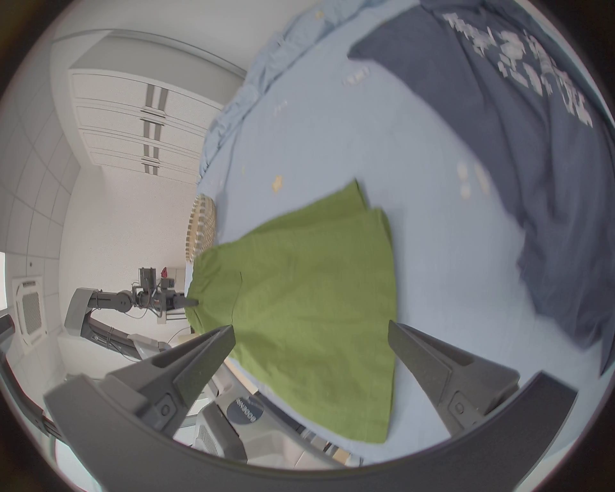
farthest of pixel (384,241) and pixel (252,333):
Pixel (252,333).
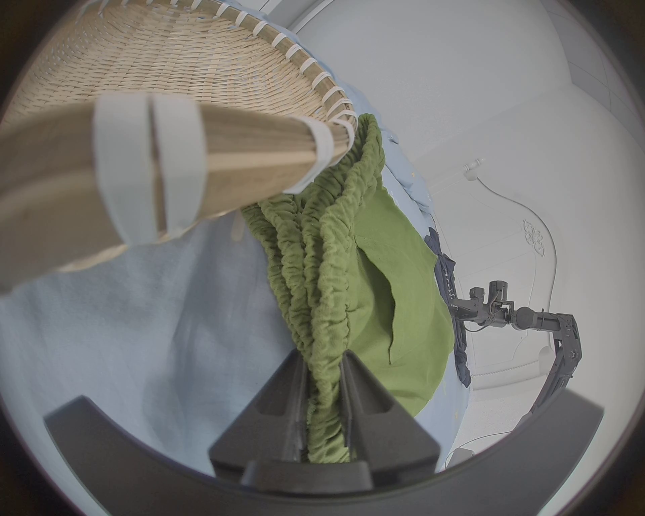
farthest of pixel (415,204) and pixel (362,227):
Pixel (415,204).
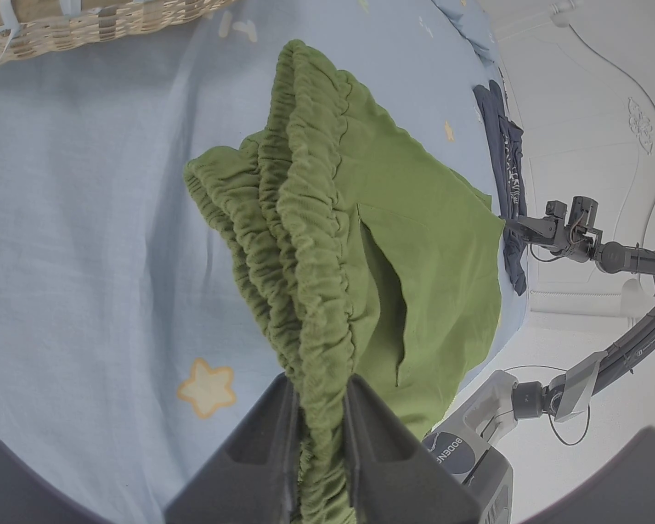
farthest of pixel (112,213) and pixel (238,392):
Pixel (238,392).
